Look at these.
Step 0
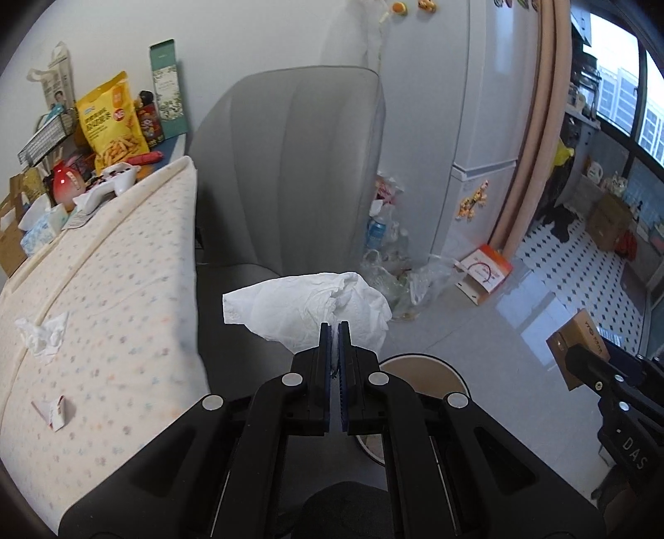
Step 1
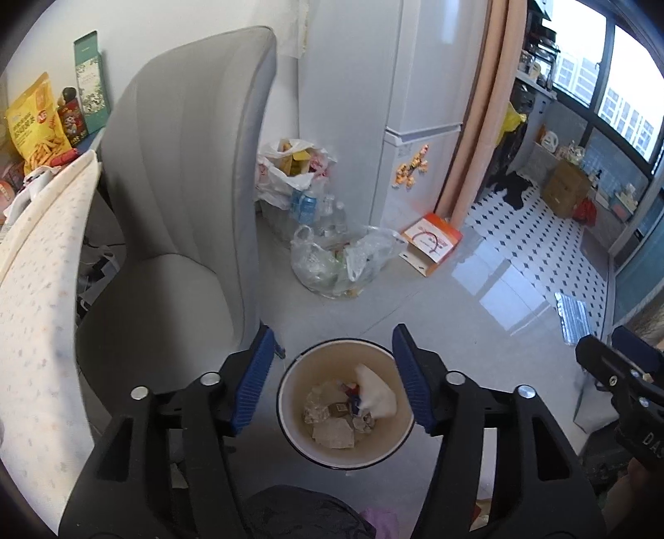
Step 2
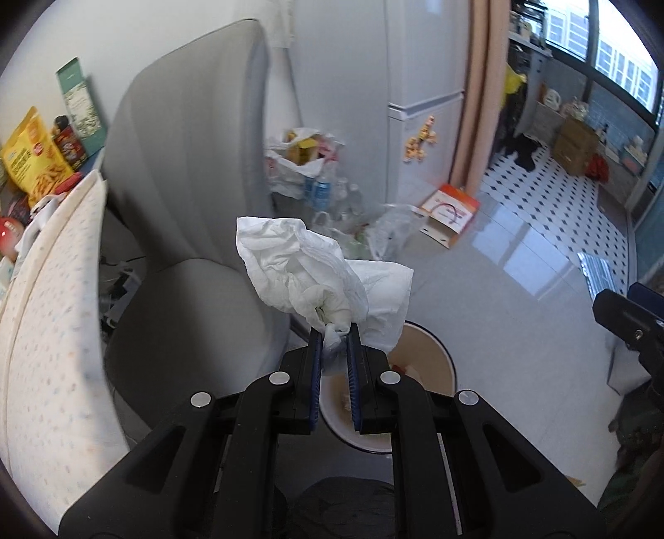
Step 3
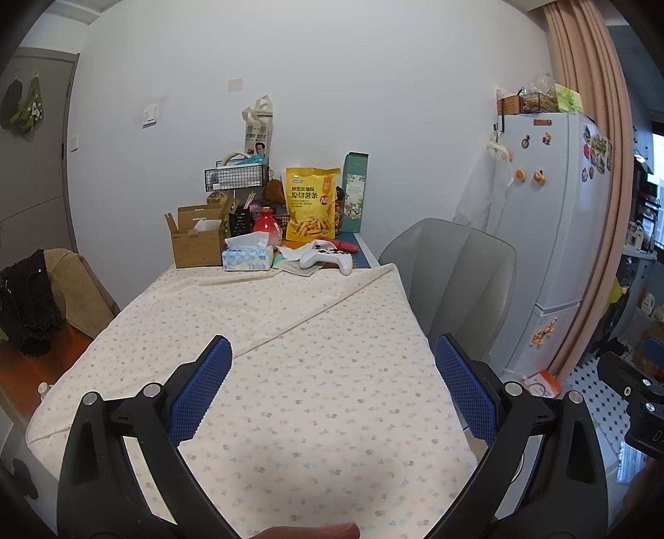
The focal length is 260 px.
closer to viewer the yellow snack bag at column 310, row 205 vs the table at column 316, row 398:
The table.
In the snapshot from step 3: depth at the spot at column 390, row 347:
452 mm.
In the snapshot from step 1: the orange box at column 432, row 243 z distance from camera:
1061 mm.
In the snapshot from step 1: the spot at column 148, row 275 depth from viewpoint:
496 mm.
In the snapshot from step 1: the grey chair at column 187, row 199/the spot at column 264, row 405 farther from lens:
The spot at column 264, row 405.
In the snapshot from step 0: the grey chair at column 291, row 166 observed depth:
445 mm.
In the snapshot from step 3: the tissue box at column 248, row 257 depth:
695 mm.
